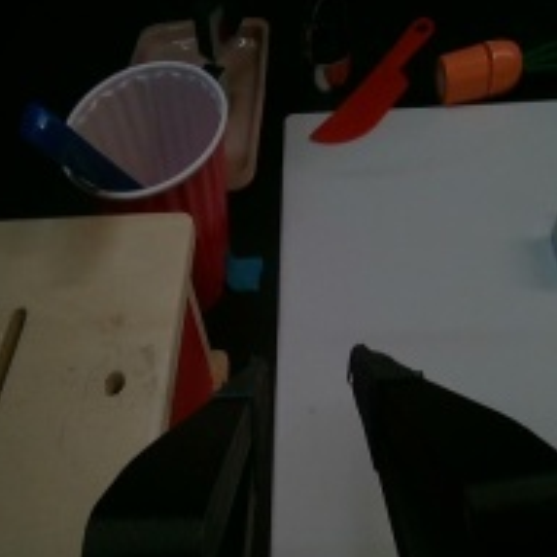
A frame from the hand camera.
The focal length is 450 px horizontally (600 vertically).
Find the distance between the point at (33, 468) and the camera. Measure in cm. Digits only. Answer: 16.9
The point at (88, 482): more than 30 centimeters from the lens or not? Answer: no
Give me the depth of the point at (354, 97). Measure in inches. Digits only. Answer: 16.6
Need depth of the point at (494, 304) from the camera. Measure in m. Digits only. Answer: 0.291
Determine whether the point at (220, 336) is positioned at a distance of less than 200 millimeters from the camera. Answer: no
